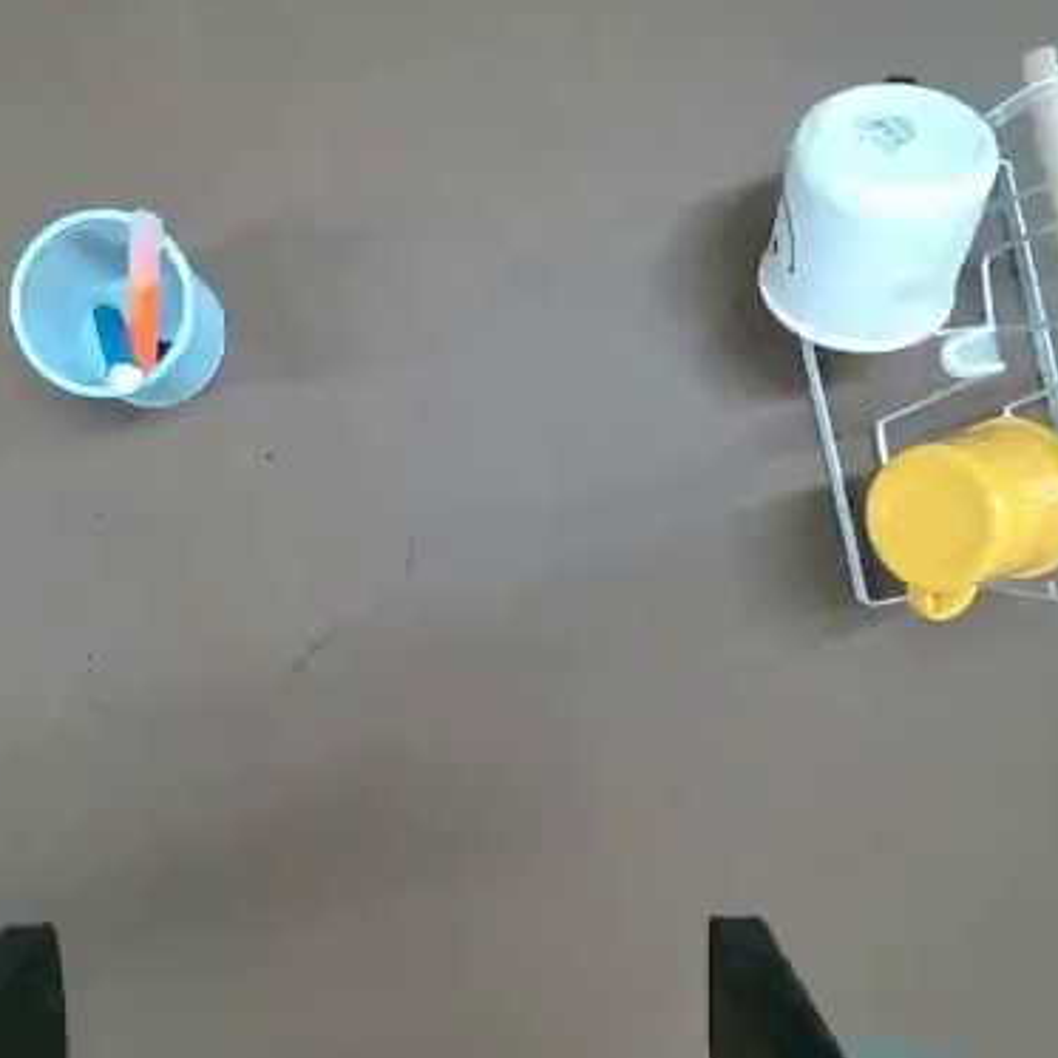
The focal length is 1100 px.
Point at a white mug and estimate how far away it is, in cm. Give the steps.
Location: (894, 160)
Edges: (832, 346), (919, 85)
Apparent size = sqrt((919 - 832)**2 + (346 - 85)**2) = 275 px
Real size ~ 12.0 cm
Depth = focal length * real size / apparent size = 1100 * 12.0 / 275 = 48.0 cm
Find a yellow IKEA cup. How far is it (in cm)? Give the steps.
Location: (982, 506)
Edges: (949, 440), (1011, 576)
Apparent size = sqrt((1011 - 949)**2 + (576 - 440)**2) = 149 px
Real size ~ 6.5 cm
Depth = focal length * real size / apparent size = 1100 * 6.5 / 149 = 48.0 cm
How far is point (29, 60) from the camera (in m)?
0.62
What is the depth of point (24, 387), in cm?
62.6
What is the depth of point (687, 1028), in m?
0.64
